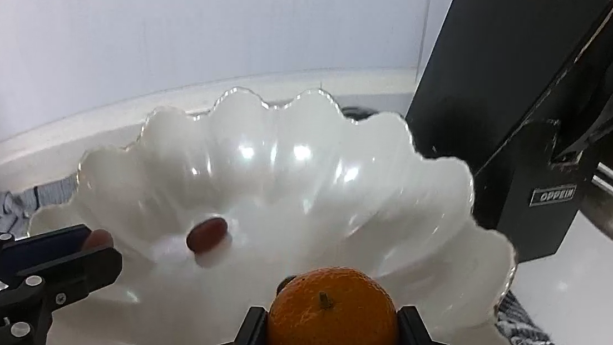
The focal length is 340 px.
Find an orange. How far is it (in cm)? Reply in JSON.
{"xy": [332, 330], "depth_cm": 9.8}
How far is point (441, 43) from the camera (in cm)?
21.4
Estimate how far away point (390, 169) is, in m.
0.226
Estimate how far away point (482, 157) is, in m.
0.186
